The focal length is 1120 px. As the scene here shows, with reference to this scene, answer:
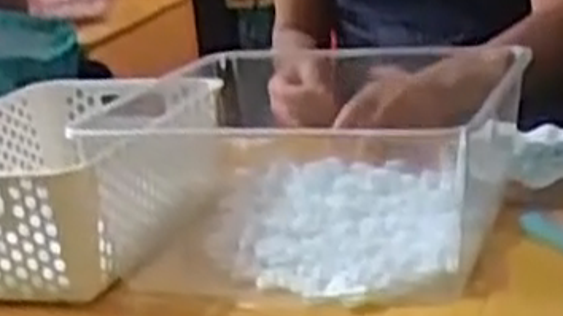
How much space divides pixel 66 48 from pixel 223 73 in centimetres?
59.1

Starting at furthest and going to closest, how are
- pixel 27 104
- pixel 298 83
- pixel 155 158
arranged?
1. pixel 298 83
2. pixel 27 104
3. pixel 155 158

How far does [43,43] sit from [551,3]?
0.702 meters

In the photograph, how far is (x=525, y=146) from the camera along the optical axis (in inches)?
45.07

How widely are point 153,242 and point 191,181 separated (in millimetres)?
99

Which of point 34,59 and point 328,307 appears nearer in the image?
point 328,307

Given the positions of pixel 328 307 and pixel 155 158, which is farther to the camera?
pixel 155 158

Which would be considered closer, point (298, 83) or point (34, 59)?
point (298, 83)

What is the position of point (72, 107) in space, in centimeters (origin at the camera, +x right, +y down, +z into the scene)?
(-20.6, -5.0, 114.4)

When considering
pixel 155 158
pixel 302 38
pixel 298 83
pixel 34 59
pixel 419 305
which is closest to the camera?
pixel 419 305

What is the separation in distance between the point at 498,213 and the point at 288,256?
0.645 feet

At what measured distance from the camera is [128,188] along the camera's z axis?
0.950m

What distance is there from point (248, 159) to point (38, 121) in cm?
20.7

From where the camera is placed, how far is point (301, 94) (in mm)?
1254

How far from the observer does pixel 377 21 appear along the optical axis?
5.602 feet

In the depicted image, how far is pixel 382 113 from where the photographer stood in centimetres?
118.4

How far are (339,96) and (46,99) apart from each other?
1.074 ft

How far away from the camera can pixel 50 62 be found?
1.575 meters

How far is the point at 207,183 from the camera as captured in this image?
3.445 feet

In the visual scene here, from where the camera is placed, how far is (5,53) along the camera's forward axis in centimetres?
159.9

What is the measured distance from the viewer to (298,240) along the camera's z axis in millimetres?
907

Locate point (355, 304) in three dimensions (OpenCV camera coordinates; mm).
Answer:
(53, 106, 811)

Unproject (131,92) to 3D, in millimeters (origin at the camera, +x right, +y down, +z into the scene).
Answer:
(-144, -62, 1110)
